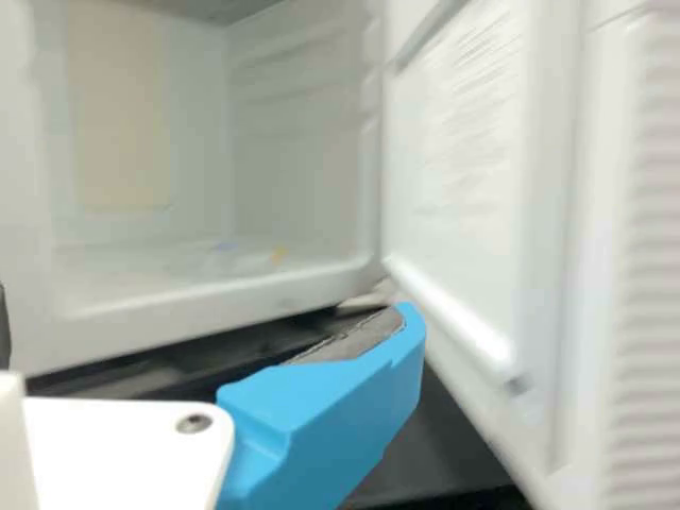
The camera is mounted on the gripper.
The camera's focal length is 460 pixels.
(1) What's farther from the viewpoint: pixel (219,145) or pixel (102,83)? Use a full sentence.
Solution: Between pixel (102,83) and pixel (219,145), the one that lies farther from the camera is pixel (219,145).
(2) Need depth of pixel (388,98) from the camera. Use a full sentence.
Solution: The picture puts pixel (388,98) at a depth of 432 mm.
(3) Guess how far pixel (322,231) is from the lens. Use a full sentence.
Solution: From the viewpoint of this photo, pixel (322,231) is 514 mm away.
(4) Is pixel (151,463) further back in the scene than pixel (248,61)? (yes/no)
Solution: no
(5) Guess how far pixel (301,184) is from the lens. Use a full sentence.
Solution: From where the picture was taken, pixel (301,184) is about 535 mm away.
